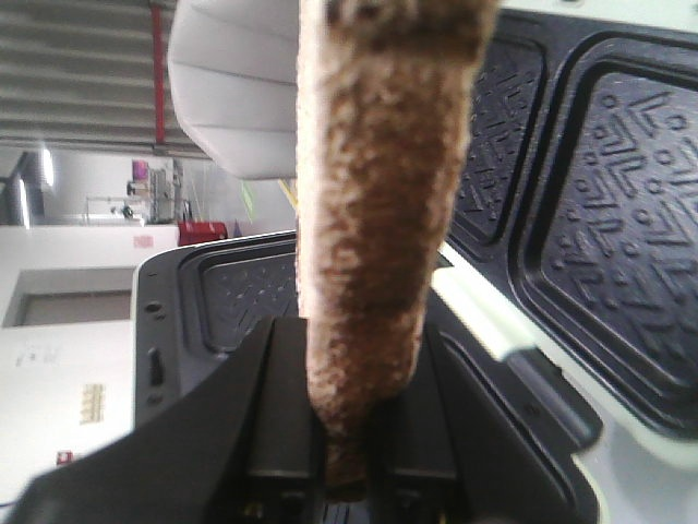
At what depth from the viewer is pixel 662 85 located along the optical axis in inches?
8.12

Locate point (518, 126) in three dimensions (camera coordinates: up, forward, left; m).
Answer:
(0.058, 0.280, -0.088)

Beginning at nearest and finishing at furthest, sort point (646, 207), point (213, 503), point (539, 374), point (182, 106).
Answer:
1. point (213, 503)
2. point (646, 207)
3. point (539, 374)
4. point (182, 106)

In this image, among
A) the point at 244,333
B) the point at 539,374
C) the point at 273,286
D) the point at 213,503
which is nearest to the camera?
the point at 213,503

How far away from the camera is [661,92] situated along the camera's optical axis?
0.21 metres

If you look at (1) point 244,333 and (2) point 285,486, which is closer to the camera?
(2) point 285,486

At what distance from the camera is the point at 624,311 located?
22.2 centimetres

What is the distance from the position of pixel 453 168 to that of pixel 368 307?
0.89 inches

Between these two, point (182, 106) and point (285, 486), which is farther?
point (182, 106)

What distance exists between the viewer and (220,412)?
7.8 cm

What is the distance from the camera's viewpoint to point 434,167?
6.1 cm

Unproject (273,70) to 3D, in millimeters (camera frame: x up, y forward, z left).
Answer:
(435, 1396, 200)

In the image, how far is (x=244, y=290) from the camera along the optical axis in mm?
321

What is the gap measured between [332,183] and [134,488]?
1.64 inches

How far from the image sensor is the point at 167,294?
0.31 m

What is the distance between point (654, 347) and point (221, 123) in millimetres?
1308

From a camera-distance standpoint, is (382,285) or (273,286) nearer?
(382,285)

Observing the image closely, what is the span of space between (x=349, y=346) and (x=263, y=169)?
51.91 inches

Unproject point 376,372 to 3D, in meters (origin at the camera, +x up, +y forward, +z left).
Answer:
(-0.020, 0.081, -0.004)

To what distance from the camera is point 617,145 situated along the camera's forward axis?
0.23 m

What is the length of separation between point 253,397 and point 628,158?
197mm

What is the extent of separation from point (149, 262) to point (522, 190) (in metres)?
0.22

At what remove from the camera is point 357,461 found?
0.309 ft
